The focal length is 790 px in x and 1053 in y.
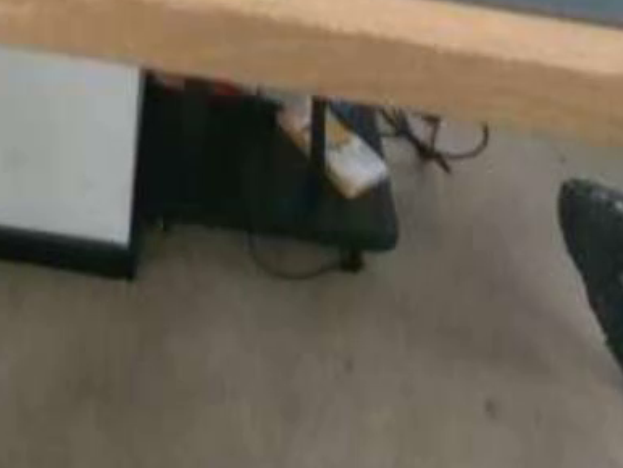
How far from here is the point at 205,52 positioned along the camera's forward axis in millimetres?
253

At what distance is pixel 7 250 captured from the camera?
3.733ft

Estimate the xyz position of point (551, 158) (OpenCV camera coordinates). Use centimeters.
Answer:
(46.0, -11.3, 166.5)

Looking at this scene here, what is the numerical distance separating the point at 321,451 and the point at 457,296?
0.372 meters

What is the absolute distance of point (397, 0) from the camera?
0.892 feet

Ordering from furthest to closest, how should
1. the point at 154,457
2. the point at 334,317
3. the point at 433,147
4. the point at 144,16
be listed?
the point at 433,147
the point at 334,317
the point at 154,457
the point at 144,16

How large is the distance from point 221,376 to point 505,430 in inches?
16.36

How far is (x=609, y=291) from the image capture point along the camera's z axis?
0.116m

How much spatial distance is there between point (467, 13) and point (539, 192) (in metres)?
1.365

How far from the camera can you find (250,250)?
4.281ft

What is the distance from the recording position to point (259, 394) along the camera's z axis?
1132 millimetres

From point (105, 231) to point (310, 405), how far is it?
0.358m

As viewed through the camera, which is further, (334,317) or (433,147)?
(433,147)

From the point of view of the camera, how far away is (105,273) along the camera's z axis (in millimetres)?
1185

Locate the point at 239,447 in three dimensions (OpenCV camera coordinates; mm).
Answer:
(-103, 217, 1071)

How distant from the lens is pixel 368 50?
25.9 centimetres

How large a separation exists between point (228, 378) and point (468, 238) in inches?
20.74

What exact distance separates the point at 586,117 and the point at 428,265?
1119 mm

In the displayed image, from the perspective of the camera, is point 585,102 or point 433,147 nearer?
point 585,102

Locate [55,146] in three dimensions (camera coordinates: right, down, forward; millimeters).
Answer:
(-366, -92, 1068)

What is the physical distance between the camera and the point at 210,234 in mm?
1303

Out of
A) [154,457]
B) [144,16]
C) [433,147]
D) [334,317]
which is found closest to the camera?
[144,16]
